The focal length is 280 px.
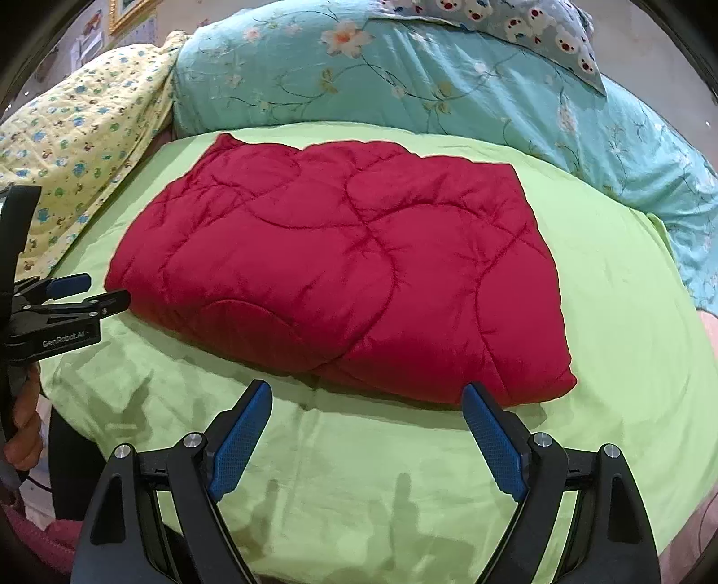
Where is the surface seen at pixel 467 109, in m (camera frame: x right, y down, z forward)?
(0.222, -0.422, 0.450)

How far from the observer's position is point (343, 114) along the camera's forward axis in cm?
51.9

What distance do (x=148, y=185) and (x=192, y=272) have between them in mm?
535

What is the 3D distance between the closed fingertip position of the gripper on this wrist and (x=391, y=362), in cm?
4.5

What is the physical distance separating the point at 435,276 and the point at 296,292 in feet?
0.311

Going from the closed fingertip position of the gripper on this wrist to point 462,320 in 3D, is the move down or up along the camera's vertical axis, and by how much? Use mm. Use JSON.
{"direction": "up", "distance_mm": 28}

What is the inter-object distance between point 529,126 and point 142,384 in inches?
31.64

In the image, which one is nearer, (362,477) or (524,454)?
(524,454)

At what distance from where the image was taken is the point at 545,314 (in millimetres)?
171

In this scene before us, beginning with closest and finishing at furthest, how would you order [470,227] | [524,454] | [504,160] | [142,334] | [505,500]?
[524,454] < [505,500] < [470,227] < [142,334] < [504,160]

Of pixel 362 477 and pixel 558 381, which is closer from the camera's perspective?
pixel 558 381

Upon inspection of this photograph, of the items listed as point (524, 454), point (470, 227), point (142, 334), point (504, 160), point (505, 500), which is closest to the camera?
point (524, 454)

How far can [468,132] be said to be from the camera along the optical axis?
0.489m

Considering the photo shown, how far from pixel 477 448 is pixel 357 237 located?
18.7cm

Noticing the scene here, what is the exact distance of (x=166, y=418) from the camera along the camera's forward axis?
0.200 m

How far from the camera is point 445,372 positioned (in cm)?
16.5

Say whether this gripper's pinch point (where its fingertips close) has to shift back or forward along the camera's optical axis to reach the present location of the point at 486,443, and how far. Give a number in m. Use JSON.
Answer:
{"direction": "back", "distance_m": 0.045}

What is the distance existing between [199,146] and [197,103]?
16.0 centimetres

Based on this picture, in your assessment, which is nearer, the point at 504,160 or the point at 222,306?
the point at 222,306

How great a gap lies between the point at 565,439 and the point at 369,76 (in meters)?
0.680

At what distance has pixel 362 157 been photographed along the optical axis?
0.955 feet

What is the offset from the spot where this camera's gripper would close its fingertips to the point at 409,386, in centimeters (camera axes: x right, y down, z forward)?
(2.8, 1.5, 4.6)

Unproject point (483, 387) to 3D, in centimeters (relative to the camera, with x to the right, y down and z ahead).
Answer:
(4.8, 3.2, 10.0)

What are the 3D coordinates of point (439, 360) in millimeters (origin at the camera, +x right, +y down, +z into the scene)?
(46, 33, 164)

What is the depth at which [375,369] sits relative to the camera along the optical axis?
0.177 metres

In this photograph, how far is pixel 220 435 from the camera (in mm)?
72

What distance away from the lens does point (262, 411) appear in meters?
0.099
